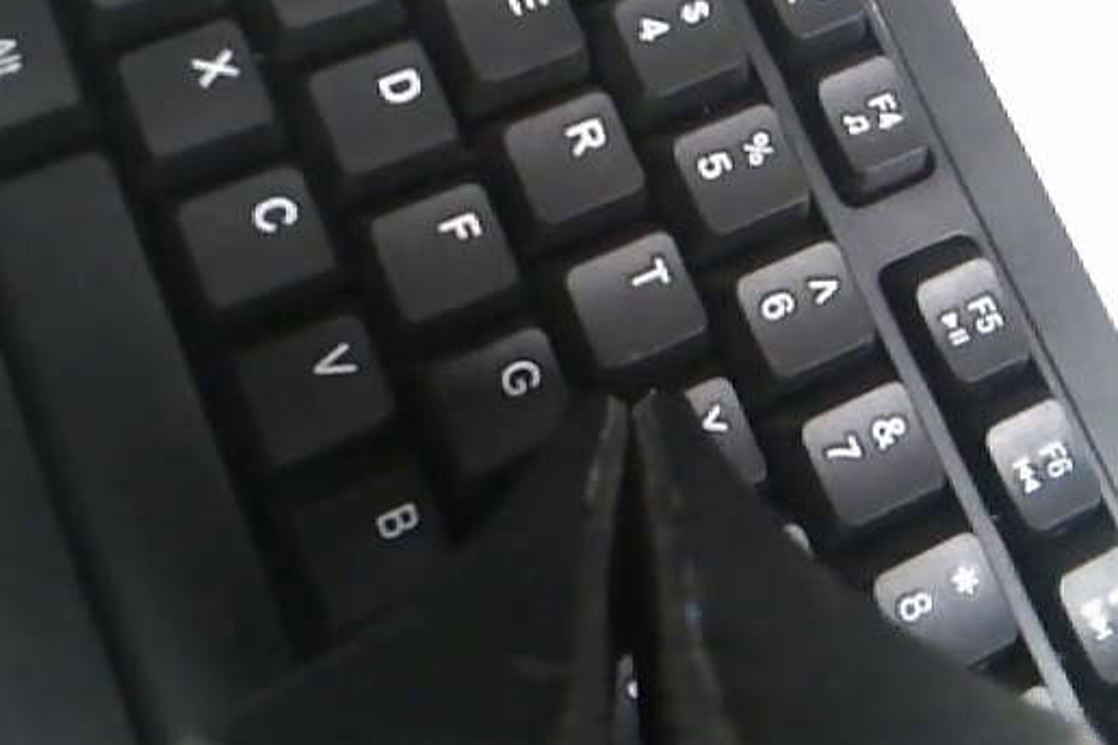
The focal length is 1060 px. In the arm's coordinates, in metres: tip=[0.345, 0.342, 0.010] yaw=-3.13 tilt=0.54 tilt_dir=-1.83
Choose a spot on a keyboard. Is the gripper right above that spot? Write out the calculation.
Keyboard: at (386, 105)
Spot straight below the gripper: (621, 525)
Offset right in the image ≈ -0.029 m
Offset up in the image ≈ 0.048 m
Image right, in the arm's axes = (cos(yaw), sin(yaw)) = (cos(-3.13), sin(-3.13)) = (-1.000, -0.012)
Image up, in the arm's axes = (-sin(yaw), cos(yaw)) = (0.012, -1.000)
Move = offset right × image right + offset up × image up = -0.029 × (-1.000, -0.012) + 0.048 × (0.012, -1.000) = (0.030, -0.048) m
Target = tip + move = (0.345, 0.342) + (0.030, -0.048) = (0.375, 0.294) m
Distance to move = √(0.030² + (-0.048)²) = 0.057 m
Lined up (within 0.02 m)? 0.057 ≥ 0.02, so no
